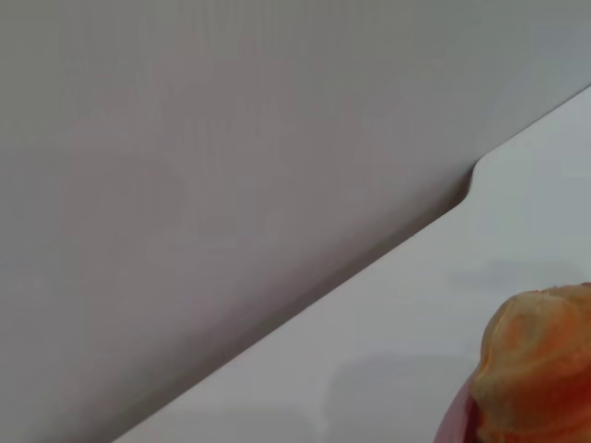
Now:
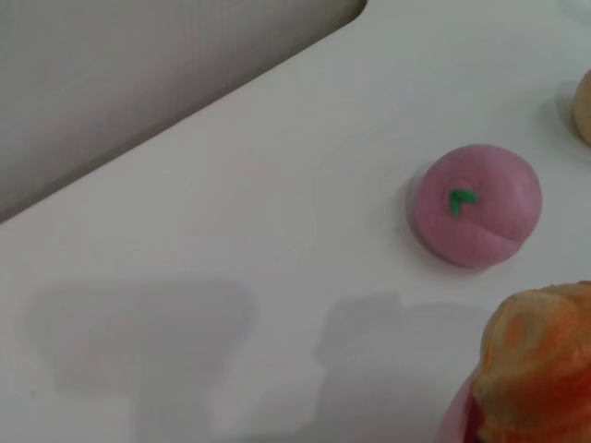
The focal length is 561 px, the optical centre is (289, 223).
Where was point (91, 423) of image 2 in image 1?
out of view
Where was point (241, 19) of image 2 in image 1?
[357, 216]
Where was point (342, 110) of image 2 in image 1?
[456, 294]
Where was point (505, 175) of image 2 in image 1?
out of view
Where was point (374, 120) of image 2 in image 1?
[490, 303]
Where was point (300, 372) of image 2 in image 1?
out of view
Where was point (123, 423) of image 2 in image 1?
out of view
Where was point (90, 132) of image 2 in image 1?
[228, 323]
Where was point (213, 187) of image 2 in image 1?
[340, 376]
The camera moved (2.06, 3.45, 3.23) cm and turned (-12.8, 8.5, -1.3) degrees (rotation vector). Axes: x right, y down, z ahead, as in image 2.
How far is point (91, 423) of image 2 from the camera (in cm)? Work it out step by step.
Match in image 1: out of view, so can't triangulate
Depth ≈ 24.9 cm
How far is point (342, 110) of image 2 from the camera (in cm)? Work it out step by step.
Match in image 1: (456, 294)
Lens distortion: small
With the camera's turn undone = (456, 294) rotated by (12.8, -8.5, 1.3) degrees = (368, 170)
Shift in y = 170 − 110 = 60 px
Pixels from centre = 170 − 223 = -53 px
Depth = (focal length × move down − pixels from centre × move ahead) / shift = (561 × 3.45 − (-53) × 3.23) / 60 = (1935.45 − (-171.19)) / 60 = 2106.64 / 60 = 35.1 cm
